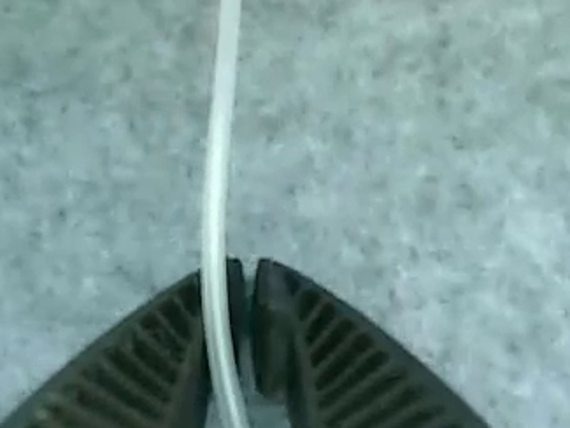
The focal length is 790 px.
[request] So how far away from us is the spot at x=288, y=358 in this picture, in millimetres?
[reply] The depth is 112 mm.
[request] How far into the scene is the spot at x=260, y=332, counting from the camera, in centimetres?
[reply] 11.8 cm or so.
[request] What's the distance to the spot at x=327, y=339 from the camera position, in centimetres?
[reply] Looks like 10.7 cm.
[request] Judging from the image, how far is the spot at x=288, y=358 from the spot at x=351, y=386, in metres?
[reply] It's about 0.015 m.
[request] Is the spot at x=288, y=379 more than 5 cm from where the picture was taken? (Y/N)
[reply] Y.
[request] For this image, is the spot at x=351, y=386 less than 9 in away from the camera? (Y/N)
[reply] Y.
